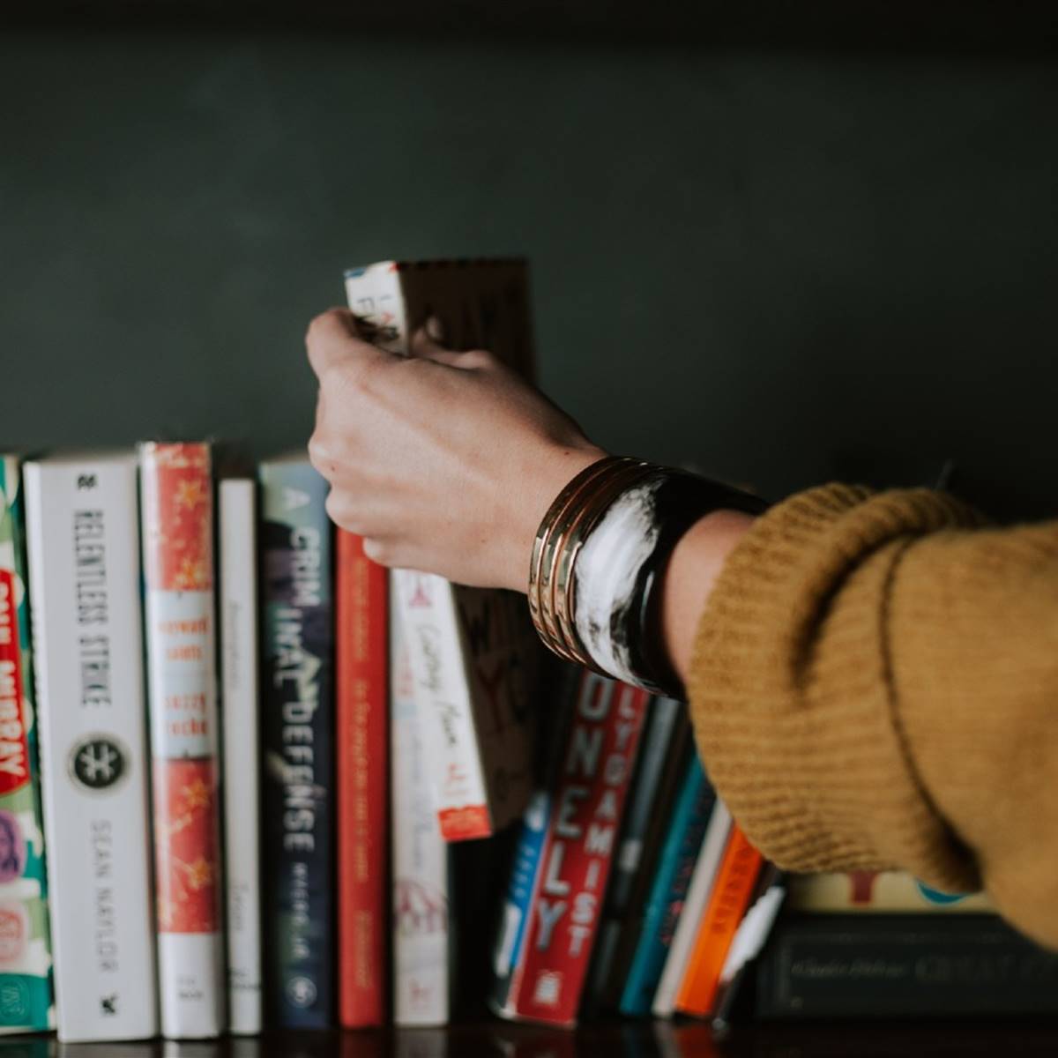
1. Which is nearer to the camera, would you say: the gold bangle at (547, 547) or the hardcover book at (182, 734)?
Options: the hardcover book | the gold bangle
the gold bangle
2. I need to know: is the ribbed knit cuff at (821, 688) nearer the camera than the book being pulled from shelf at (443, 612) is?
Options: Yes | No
Yes
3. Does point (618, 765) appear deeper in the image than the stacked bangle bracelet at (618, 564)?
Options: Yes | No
Yes
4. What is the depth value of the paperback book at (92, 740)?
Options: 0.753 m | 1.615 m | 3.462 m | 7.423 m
0.753 m
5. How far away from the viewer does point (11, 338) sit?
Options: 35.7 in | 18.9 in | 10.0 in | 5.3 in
35.7 in
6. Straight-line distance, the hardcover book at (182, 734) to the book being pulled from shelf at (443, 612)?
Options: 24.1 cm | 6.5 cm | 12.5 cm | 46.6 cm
12.5 cm
